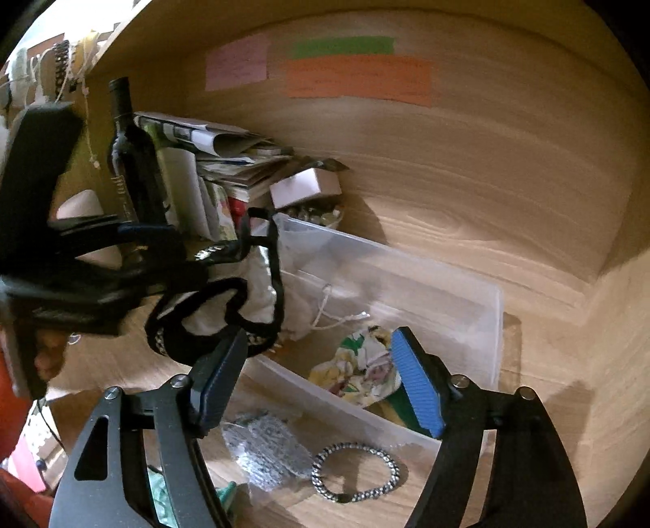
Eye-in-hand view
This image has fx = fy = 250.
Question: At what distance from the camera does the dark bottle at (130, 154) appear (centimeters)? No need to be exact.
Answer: 22

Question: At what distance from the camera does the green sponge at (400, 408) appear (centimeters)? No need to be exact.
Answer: 16

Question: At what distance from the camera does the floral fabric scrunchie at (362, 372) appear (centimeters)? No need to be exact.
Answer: 17

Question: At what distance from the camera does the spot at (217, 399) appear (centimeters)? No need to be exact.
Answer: 7

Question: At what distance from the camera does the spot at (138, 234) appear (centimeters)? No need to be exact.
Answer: 16

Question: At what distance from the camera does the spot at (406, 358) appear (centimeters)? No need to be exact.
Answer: 9

